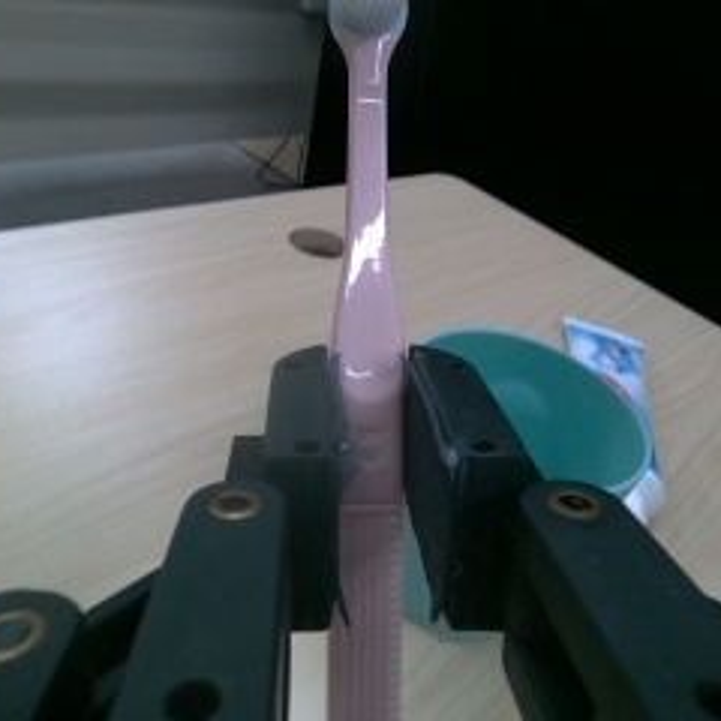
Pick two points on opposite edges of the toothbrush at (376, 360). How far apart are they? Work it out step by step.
Physical size ≈ 1.0 cm
Endpoints: (337, 360), (401, 360)
Apparent size = 401 - 337 = 64 px
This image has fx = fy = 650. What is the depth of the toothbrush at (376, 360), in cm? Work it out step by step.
Distance = focal length × physical size / apparent size = 650 × 1.0 / 64 = 10.2 cm
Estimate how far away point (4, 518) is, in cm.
26.5
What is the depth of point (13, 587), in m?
0.241
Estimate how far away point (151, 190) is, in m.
1.819
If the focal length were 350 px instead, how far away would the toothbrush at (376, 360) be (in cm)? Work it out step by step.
Distance = focal length × physical size / apparent size = 350 × 1.0 / 64 = 5.5 cm
